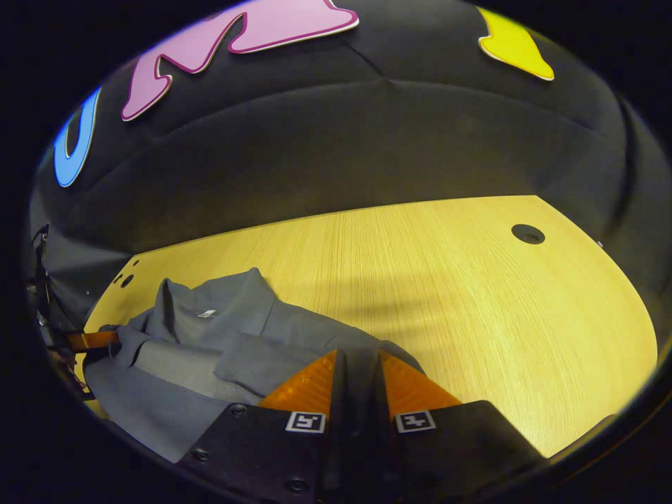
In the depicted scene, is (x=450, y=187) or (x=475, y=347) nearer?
(x=475, y=347)

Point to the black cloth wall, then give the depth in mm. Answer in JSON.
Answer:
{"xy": [354, 155], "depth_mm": 277}

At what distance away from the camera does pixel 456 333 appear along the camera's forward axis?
0.152 meters

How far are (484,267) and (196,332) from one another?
33.8cm

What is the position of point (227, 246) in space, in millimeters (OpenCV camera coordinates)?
(-193, -13, 366)

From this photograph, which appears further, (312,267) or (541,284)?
(312,267)

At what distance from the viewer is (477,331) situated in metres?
0.147

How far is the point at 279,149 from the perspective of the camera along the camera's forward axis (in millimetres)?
266

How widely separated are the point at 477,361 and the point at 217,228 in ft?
1.487

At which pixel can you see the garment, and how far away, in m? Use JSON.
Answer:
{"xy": [213, 344], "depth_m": 0.193}

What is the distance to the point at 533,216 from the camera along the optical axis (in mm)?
253

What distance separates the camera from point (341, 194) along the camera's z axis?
0.336 meters

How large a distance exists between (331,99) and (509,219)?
31.0cm

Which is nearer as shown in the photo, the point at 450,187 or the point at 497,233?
the point at 497,233

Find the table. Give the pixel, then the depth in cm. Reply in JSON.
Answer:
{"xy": [465, 293], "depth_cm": 18.3}

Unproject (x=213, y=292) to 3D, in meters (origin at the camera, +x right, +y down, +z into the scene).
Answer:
(-0.164, 0.059, 0.262)

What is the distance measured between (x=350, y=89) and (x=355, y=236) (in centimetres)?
21.8

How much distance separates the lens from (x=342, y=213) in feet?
1.167

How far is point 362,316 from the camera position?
0.195 metres

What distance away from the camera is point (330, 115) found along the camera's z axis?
0.229 meters
